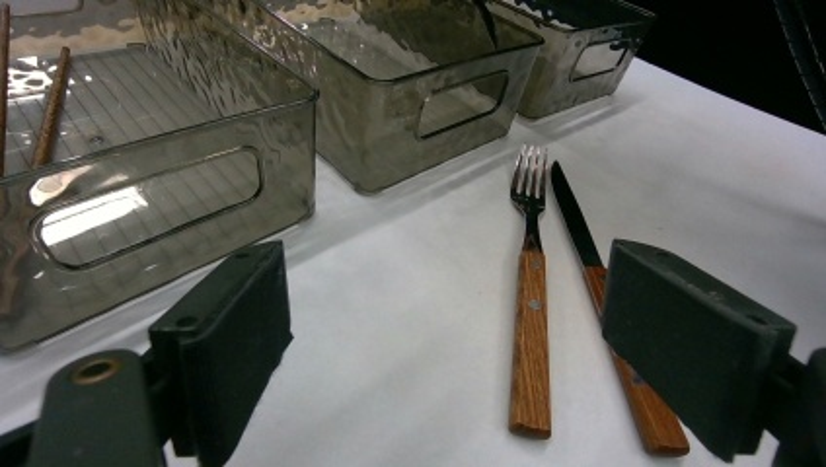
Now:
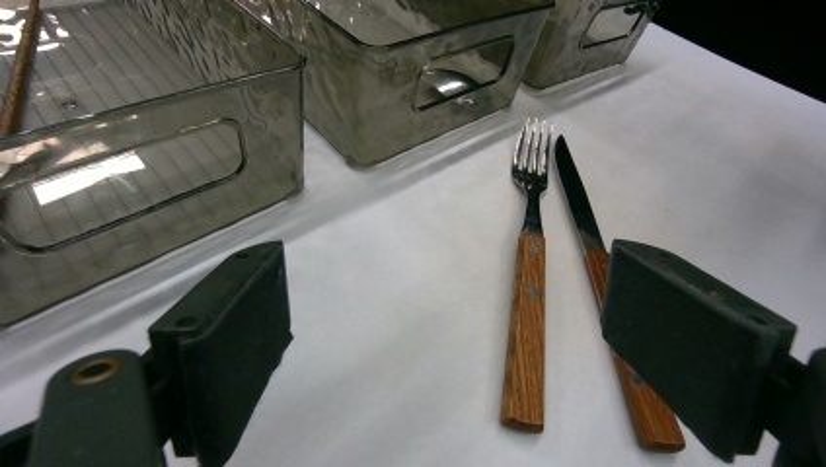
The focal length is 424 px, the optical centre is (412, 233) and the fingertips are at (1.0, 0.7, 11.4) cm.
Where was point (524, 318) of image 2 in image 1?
[527, 330]
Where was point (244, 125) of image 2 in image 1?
[262, 153]
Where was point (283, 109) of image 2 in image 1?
[296, 139]
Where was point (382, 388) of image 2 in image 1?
[393, 397]
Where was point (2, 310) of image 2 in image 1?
[34, 327]
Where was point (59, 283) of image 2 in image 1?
[87, 301]
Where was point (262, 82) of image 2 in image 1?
[277, 114]
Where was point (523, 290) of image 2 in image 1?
[525, 304]
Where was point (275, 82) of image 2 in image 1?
[290, 114]
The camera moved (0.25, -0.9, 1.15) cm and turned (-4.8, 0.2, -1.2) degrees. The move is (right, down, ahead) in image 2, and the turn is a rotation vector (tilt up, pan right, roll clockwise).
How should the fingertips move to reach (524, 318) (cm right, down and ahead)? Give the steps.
In image 1: (527, 330)
Lens distortion: small
Corrected for the turn = (527, 330) rotated by (4.8, -0.2, 1.2) degrees = (522, 295)
Disparity in y = 295 − 318 = -23 px
Pixels from centre = 295 − 233 = 62 px
Depth = (focal length × move down − pixels from centre × move ahead) ÷ disparity = (424 × (-0.9) − 62 × 1.15) ÷ (-23) = (-381.6 − 71.3) ÷ (-23) = -452.9 ÷ (-23) = 19.7 cm
Right of the camera = (x − centre x) × depth ÷ focal length = (524 − 412) × 19.7 ÷ 424 = 5.2 cm
Down from the camera = (y − centre y) × depth ÷ focal length = (318 − 233) × 19.7 ÷ 424 = 3.9 cm
From the fingertips = (right, down, depth) − fingertips = (5.2, 3.9, 19.7) − (1.0, 0.7, 11.4) = (4.2, 3.2, 8.3) cm
Between the fingers? no
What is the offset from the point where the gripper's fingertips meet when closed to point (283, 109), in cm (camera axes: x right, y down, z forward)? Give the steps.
In image 1: (296, 139)
Lens distortion: small, but the point shifts too little to triangulate reliably
Depth by eye ≈ 18.3 cm
Right of the camera = (x − centre x) × depth ÷ focal length = (283 − 412) × 18.3 ÷ 424 = -5.6 cm
Down from the camera = (y − centre y) × depth ÷ focal length = (109 − 233) × 18.3 ÷ 424 = -5.4 cm
From the fingertips = (right, down, depth) − fingertips = (-5.6, -5.4, 18.3) − (1.0, 0.7, 11.4) = (-6.6, -6.1, 6.9) cm
Between the fingers? no
